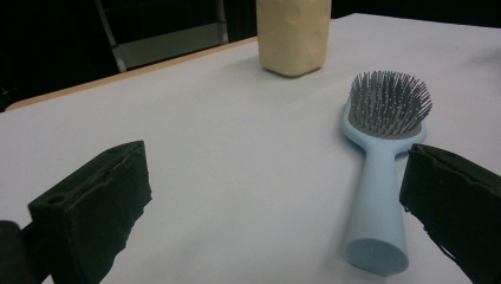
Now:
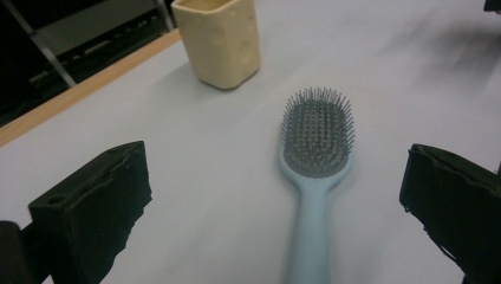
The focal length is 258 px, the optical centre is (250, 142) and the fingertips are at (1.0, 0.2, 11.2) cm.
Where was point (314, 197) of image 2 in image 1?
[382, 155]
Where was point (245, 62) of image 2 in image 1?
[312, 51]
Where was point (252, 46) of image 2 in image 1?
[321, 39]
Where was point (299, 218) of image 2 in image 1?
[362, 178]
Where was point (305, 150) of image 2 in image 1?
[373, 114]
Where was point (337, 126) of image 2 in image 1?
[410, 98]
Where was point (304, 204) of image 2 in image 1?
[369, 162]
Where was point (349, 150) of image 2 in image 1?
[423, 120]
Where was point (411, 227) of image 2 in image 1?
out of view
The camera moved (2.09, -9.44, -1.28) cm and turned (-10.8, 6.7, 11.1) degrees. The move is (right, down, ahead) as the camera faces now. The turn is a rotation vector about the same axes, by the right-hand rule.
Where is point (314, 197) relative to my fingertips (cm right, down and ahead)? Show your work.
In image 1: (382, 155)
Lens distortion: small
Without the rotation = (382, 155) rotated by (10.8, -6.7, -11.1) degrees = (343, 85)
Shift in y = 85 - 197 = -112 px
Pixels from centre = 85 - 142 = -57 px
Depth = (focal length * move down - pixels from centre * move ahead) / shift = (258 * (-9.44) - (-57) * (-1.28)) / (-112) = (-2435.52 - 72.96) / (-112) = -2508.48 / (-112) = 22.4 cm
Right of the camera = (x - centre x) * depth / focal length = (314 - 250) * 22.4 / 258 = 5.6 cm
Down from the camera = (y - centre y) * depth / focal length = (197 - 142) * 22.4 / 258 = 4.8 cm
From the fingertips = (right, down, depth) - fingertips = (5.6, 4.8, 22.4) - (1.0, 0.2, 11.2) = (4.6, 4.6, 11.2) cm
Is that point where the fingertips would close? no
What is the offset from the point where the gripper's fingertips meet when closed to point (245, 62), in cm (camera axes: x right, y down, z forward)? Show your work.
In image 1: (312, 51)
Lens distortion: small
Without the rotation = (312, 51) rotated by (10.8, -6.7, -11.1) degrees = (260, -14)
Shift in y = -14 - 62 = -76 px
Pixels from centre = -14 - 142 = -156 px
Depth = (focal length * move down - pixels from centre * move ahead) / shift = (258 * (-9.44) - (-156) * (-1.28)) / (-76) = (-2435.52 - 199.68) / (-76) = -2635.2 / (-76) = 34.7 cm
Right of the camera = (x - centre x) * depth / focal length = (245 - 250) * 34.7 / 258 = -0.7 cm
Down from the camera = (y - centre y) * depth / focal length = (62 - 142) * 34.7 / 258 = -10.8 cm
From the fingertips = (right, down, depth) - fingertips = (-0.7, -10.8, 34.7) - (1.0, 0.2, 11.2) = (-1.7, -11.0, 23.5) cm
Is that point where the fingertips would close? no
